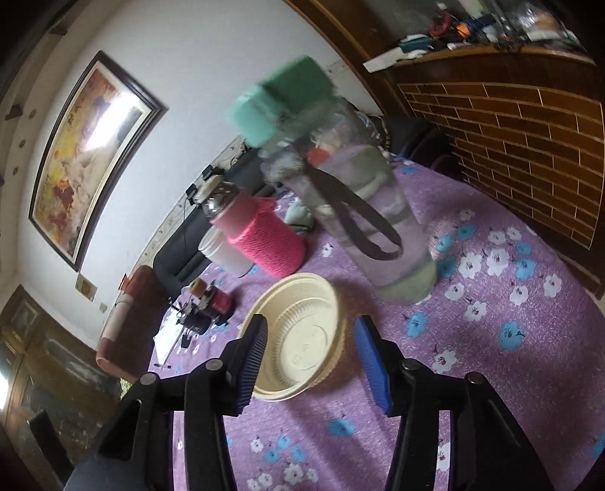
Okay, how far behind the surface at (407, 174) does the surface at (180, 87) sit?
A. 1.624 meters
B. 0.778 meters
B
Okay, how far behind the surface at (392, 433) does the surface at (220, 167) sit?
A. 2.144 meters
B. 0.811 meters
C. 0.499 meters
D. 1.319 meters
D
Okay, how far behind the surface at (334, 212) does the surface at (428, 107) sit?
A. 0.094 meters
B. 0.176 meters
C. 0.332 meters
D. 0.625 meters
D
